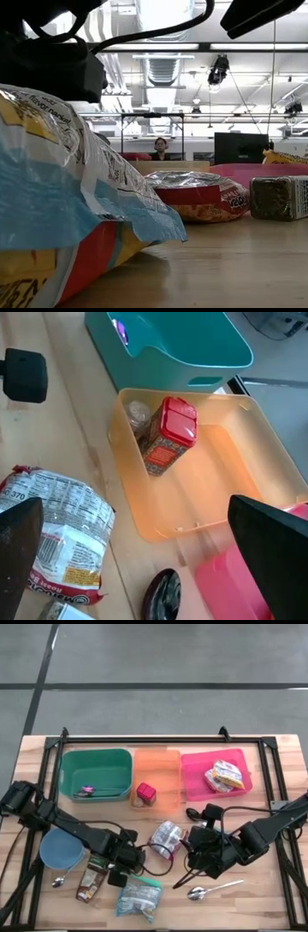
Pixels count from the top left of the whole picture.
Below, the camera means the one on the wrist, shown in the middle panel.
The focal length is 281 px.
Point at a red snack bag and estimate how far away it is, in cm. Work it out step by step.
Location: (54, 539)
Endpoints: (30, 587), (71, 478)
Size in pixels = √((71 - 30)² + (587 - 478)²) = 116 px
Physical size ≈ 10.6 cm
Distance = focal length · physical size / size in pixels = 281 · 10.6 / 116 = 25.7 cm
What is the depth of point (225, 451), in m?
0.46
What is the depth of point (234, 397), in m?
0.44
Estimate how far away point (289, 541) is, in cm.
7.6
